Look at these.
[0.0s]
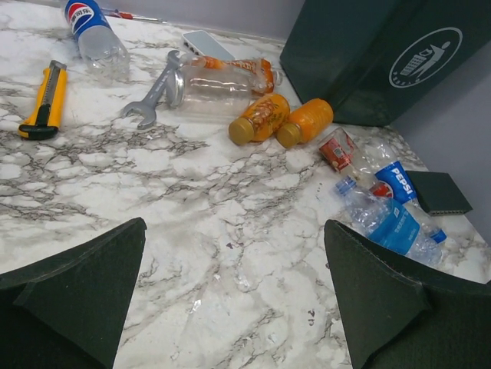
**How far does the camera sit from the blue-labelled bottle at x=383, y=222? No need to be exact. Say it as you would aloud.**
fifty centimetres

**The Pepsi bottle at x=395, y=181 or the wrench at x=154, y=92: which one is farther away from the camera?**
the Pepsi bottle

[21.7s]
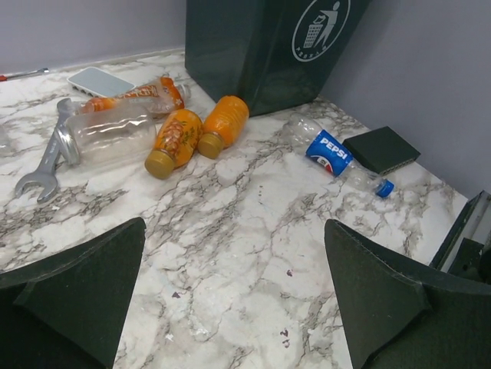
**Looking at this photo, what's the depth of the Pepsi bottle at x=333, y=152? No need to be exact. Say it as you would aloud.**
fifty-four centimetres

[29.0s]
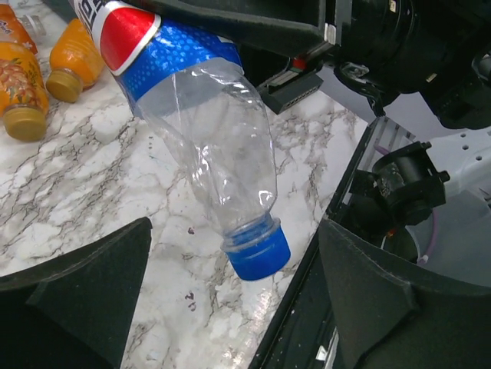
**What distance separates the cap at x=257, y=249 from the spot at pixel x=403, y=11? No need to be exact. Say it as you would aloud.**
sixteen centimetres

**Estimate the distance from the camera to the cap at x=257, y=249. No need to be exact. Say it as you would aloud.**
thirteen centimetres

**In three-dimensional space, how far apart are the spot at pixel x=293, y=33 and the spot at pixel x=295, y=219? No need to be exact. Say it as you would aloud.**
thirty-four centimetres

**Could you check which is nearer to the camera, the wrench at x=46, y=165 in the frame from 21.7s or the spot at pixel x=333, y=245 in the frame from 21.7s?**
the spot at pixel x=333, y=245 in the frame from 21.7s

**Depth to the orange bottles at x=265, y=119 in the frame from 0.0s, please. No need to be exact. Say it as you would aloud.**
forty-nine centimetres

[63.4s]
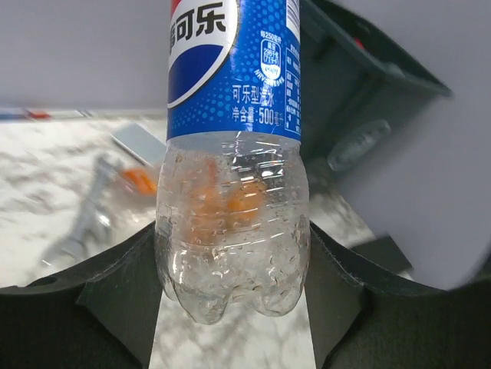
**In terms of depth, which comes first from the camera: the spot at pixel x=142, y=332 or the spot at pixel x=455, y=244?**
the spot at pixel x=142, y=332

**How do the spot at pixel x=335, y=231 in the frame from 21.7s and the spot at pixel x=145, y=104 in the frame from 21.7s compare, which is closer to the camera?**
the spot at pixel x=335, y=231 in the frame from 21.7s

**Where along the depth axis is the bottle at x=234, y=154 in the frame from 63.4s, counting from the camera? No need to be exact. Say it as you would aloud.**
ten centimetres

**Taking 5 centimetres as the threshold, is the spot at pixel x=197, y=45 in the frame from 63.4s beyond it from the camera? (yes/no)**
yes

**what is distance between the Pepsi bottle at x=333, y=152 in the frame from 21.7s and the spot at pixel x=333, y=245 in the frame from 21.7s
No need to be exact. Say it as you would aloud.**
forty-four centimetres

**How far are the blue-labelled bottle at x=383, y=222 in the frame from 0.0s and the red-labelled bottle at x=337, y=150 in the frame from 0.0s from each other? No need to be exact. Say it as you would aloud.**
fifteen centimetres

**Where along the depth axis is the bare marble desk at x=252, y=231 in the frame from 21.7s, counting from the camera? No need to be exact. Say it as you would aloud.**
forty-four centimetres

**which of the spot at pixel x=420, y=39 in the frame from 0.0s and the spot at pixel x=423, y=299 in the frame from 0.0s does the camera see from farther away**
the spot at pixel x=420, y=39 in the frame from 0.0s

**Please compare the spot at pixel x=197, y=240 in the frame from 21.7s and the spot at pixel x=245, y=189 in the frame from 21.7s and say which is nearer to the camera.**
the spot at pixel x=197, y=240 in the frame from 21.7s

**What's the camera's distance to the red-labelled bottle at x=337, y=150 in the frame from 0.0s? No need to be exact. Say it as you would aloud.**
fifty-four centimetres

